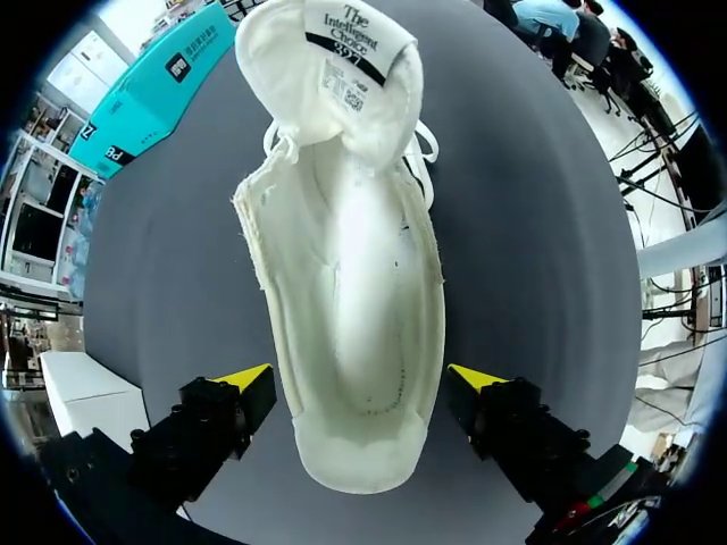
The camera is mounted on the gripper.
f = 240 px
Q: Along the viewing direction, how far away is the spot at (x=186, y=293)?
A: 20.1cm.
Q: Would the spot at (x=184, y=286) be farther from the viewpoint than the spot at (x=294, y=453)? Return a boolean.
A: True
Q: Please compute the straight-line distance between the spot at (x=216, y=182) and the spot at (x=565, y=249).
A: 36.8cm.
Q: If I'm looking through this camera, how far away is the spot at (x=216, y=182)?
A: 21.6cm.
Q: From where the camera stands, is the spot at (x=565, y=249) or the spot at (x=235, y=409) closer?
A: The spot at (x=235, y=409).
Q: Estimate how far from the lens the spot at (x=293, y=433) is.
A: 17.2cm.
